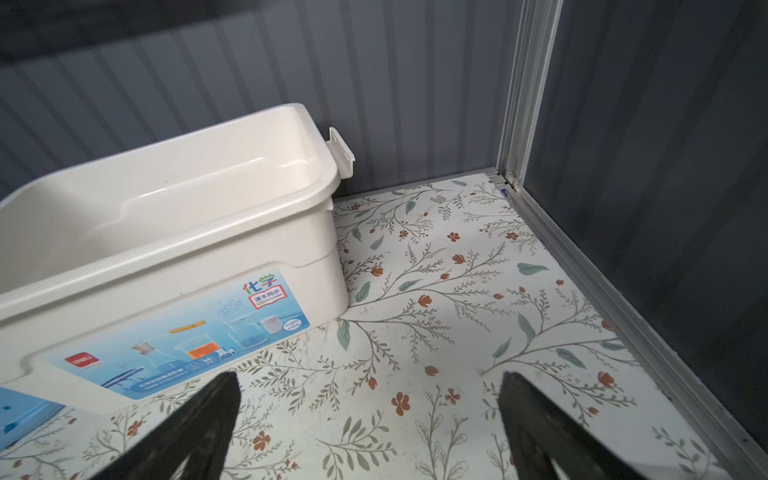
How big is the sideways gap from the hand to the white bin at (x=166, y=249), and which way, in inches?
Answer: Left: 5.0 inches
in gripper frame, up/down to the white bin at (x=166, y=249), in inches?
Answer: Up: 0.1 inches
Along the gripper's axis, how far is the white bin at (x=166, y=249) ahead of the jaws, in inches?
Answer: 3.5 inches
